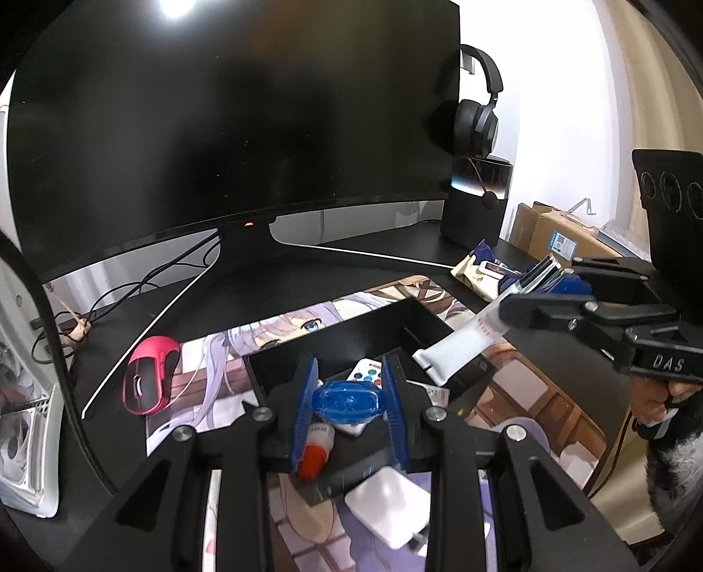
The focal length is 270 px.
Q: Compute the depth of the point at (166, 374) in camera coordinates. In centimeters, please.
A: 23.8 cm.
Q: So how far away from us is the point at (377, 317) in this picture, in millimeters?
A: 256 mm.
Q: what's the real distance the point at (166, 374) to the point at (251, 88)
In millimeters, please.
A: 308 mm.
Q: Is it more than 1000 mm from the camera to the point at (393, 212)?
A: No.
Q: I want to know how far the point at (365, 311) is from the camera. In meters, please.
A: 0.361 m.
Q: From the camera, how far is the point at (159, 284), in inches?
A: 16.1 in.
